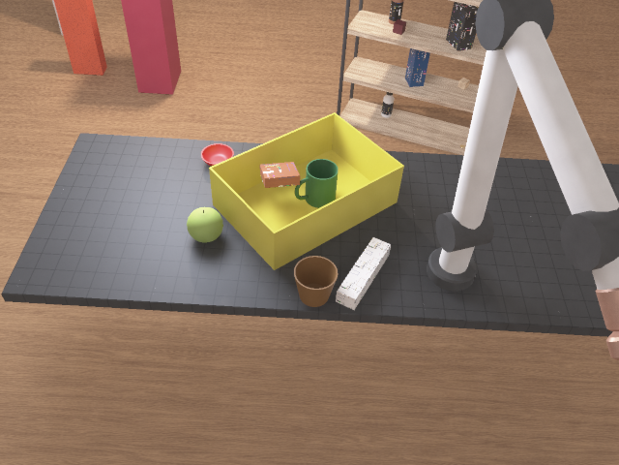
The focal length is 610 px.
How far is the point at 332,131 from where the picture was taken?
1.628 m

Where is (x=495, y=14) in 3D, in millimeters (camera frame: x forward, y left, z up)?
(958, -291, 341)

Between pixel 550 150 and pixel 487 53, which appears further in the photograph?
pixel 487 53

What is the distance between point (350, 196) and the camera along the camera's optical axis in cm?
138.9

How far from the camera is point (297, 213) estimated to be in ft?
4.917

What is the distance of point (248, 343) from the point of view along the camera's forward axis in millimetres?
1993

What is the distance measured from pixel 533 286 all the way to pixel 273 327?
3.057 ft

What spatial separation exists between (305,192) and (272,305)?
1.127 ft

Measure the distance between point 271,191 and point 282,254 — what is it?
0.248m

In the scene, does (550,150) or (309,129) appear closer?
(550,150)

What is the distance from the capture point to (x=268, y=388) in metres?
1.883

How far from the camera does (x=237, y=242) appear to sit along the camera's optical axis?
142.9 centimetres

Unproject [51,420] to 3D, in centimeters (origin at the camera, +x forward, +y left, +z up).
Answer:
(178.4, 75.1, -54.8)

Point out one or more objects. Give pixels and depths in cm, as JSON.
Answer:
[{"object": "box", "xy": [363, 273], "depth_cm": 133.0}, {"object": "mug", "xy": [318, 187], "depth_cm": 146.6}, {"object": "bowl", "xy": [216, 154], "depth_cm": 163.8}]

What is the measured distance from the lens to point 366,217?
1.492 meters

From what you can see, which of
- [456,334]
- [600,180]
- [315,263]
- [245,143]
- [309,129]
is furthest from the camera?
[456,334]

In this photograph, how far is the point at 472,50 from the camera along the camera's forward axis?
2429mm

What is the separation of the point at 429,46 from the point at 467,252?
1398mm
